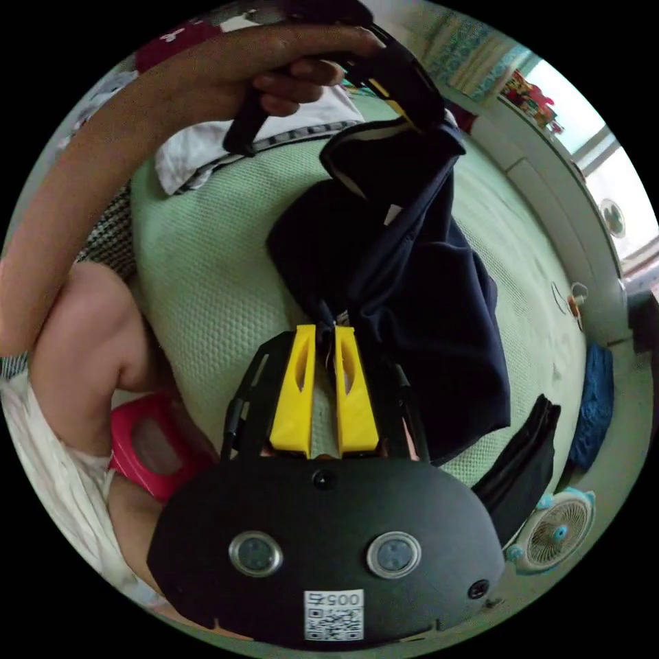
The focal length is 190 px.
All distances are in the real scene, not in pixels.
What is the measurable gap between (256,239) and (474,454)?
35.5 centimetres

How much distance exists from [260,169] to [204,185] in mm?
87

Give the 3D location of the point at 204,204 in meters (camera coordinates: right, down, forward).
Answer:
(-0.167, -0.169, 0.182)

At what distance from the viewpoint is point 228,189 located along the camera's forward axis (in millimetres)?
188

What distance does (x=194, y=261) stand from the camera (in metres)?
0.165

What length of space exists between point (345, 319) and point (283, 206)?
0.504ft

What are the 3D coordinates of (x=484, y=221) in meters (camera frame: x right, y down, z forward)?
(0.307, -0.228, 0.273)

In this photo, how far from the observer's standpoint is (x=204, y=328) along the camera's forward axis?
154 mm

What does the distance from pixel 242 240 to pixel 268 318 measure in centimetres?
9.3

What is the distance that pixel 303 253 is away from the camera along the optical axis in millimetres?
175

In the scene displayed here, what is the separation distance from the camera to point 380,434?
0.061 meters

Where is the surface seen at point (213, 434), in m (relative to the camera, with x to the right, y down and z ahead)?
(-0.112, 0.093, 0.145)

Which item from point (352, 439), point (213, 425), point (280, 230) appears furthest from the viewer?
point (280, 230)

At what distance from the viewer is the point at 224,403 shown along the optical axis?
0.478 ft

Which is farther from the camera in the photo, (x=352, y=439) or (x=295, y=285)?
(x=295, y=285)

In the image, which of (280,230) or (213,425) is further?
(280,230)

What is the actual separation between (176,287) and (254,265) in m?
0.090

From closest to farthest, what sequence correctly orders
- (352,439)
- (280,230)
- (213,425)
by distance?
(352,439) → (213,425) → (280,230)

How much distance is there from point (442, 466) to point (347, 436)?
18.9 cm

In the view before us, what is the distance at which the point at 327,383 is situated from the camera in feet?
0.521

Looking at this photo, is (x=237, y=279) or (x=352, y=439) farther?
(x=237, y=279)

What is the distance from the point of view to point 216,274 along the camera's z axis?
0.165 metres

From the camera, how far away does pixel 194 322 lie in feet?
0.505
